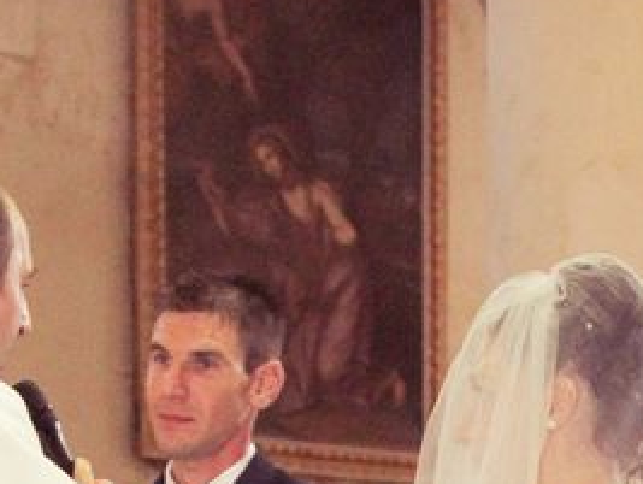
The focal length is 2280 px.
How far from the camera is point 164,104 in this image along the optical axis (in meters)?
13.3

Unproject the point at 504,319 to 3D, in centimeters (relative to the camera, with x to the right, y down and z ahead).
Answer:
(29, 12, 358)

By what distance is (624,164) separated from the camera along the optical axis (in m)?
8.53

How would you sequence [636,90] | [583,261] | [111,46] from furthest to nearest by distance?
[111,46]
[636,90]
[583,261]

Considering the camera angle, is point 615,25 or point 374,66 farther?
point 374,66

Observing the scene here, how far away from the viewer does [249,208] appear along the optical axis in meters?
13.7

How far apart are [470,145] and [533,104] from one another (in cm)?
615

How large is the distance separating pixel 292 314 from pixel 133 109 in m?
1.67

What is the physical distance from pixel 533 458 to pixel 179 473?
1037 millimetres

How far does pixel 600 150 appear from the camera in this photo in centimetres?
852

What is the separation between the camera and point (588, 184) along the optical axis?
8529mm

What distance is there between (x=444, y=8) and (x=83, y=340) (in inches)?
143

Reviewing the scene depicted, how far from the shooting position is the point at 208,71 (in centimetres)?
1357

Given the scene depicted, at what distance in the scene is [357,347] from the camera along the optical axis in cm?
1416

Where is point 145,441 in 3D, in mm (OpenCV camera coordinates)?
(-985, 1119, 12710)

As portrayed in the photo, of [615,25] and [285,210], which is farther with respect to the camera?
[285,210]

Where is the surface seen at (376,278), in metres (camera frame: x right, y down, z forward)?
(0.35, 0.23, 14.30)

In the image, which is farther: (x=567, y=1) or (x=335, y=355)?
(x=335, y=355)

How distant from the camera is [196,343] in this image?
4.23 meters

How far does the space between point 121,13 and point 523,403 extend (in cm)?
1007

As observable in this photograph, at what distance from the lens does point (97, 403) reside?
500 inches

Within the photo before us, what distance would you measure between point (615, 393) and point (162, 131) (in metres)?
9.92

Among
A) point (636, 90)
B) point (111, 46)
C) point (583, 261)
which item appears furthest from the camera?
point (111, 46)
